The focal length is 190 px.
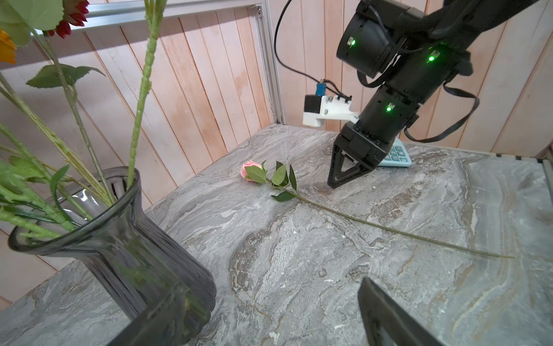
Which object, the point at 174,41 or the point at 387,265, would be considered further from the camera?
the point at 174,41

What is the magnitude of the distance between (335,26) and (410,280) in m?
0.597

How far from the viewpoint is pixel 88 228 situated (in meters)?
0.148

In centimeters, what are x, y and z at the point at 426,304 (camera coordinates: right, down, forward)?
(19.5, 15.0, 24.4)

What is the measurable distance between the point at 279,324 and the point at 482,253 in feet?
0.989

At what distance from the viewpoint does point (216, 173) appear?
1.877 ft

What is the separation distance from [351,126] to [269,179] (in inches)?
9.42

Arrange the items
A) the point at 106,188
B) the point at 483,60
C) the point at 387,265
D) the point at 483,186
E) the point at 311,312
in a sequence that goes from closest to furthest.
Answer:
the point at 106,188 < the point at 311,312 < the point at 387,265 < the point at 483,186 < the point at 483,60

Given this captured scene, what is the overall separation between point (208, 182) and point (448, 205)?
0.532 m

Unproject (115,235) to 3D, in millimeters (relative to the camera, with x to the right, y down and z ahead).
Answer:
(-134, 47, 166)

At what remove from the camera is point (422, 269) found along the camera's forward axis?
0.274 metres

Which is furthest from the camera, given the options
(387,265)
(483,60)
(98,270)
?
(483,60)

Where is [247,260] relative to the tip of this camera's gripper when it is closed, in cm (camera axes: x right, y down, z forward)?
(-4.2, 8.6, 24.3)

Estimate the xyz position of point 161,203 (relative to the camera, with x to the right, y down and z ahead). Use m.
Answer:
(-0.291, 0.065, 0.512)

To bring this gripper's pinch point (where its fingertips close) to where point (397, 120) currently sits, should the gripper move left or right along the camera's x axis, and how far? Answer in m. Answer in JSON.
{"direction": "right", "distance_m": 0.161}

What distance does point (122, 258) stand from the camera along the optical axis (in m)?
0.175

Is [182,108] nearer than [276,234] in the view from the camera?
No

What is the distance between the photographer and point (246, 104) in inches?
27.42

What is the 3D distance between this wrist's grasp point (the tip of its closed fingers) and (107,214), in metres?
0.148

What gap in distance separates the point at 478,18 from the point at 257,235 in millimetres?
379

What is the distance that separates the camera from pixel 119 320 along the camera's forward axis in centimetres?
30.3

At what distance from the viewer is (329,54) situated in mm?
589

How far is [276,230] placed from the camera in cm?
37.6

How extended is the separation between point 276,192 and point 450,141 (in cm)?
48.1

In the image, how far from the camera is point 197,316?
24.2cm

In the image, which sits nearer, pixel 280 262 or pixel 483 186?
pixel 280 262

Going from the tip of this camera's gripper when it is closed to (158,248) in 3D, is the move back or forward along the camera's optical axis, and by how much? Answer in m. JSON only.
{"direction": "forward", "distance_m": 0.112}
